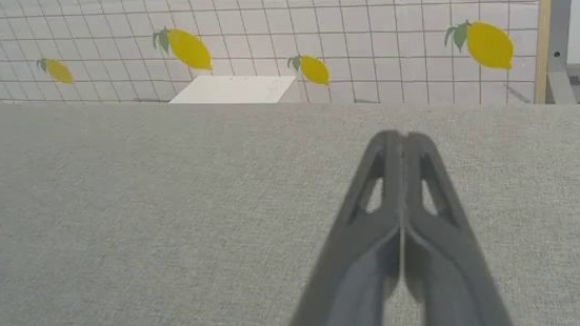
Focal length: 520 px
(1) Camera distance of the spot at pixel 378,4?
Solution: 88 cm or so.
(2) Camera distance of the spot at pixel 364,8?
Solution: 89 cm or so.
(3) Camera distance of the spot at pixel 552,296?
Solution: 24 cm or so.
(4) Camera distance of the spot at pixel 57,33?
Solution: 118 cm or so.
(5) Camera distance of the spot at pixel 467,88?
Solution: 91 cm or so.
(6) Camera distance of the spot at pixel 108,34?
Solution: 113 cm or so.
